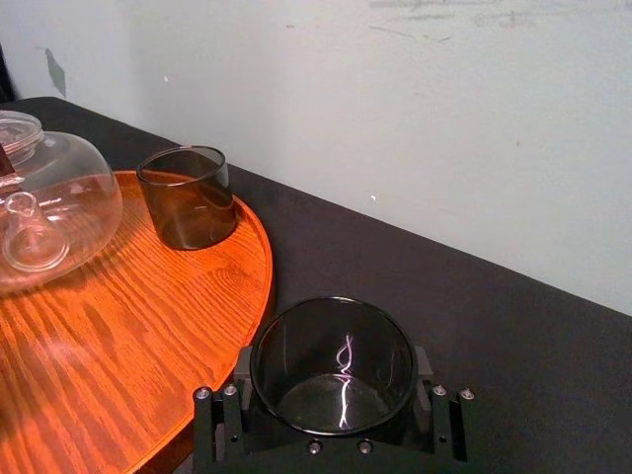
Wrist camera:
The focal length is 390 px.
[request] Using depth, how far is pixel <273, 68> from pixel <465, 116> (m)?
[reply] 0.194 metres.
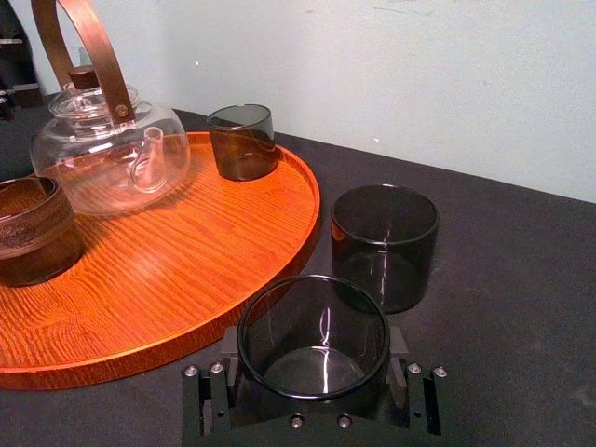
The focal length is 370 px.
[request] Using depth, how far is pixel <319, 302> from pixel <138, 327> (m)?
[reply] 0.132 metres.
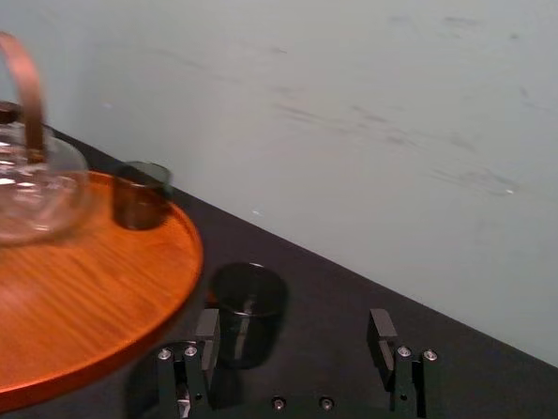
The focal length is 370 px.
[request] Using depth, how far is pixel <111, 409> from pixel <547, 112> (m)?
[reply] 0.454 metres.
